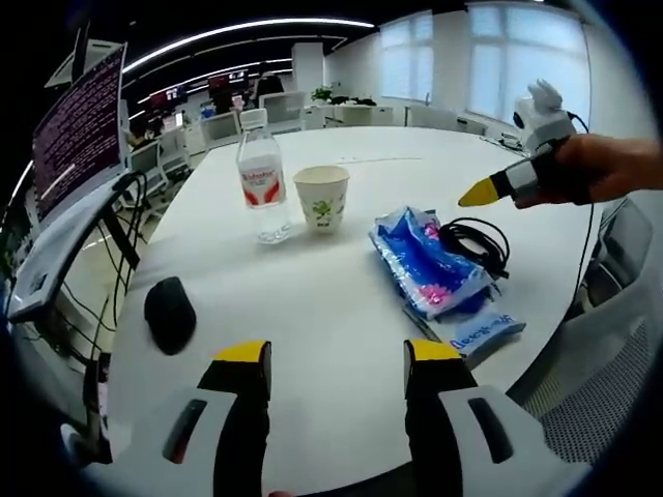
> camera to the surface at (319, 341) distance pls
about 18.4 cm
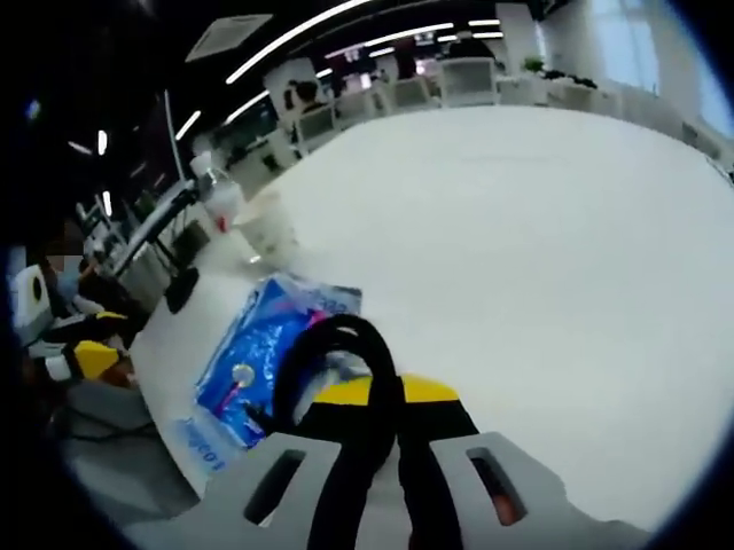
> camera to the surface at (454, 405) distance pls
about 7.6 cm
